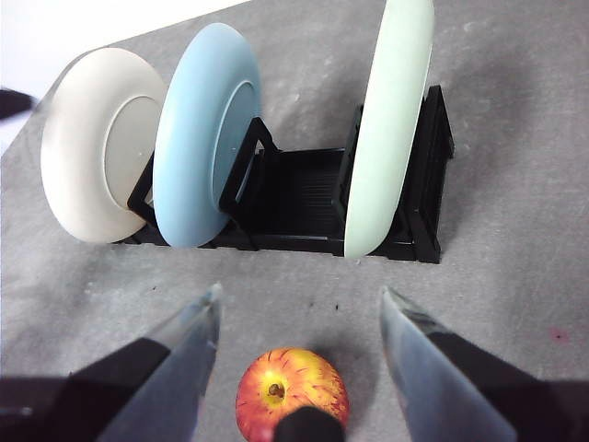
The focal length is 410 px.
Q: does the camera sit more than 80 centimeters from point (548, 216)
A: no
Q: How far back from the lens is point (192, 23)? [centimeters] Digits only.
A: 75.7
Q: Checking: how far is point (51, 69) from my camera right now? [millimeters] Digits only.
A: 919
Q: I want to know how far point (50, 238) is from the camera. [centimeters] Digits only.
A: 59.3
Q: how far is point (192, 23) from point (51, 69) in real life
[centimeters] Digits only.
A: 39.2
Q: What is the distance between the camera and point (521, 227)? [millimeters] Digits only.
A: 319
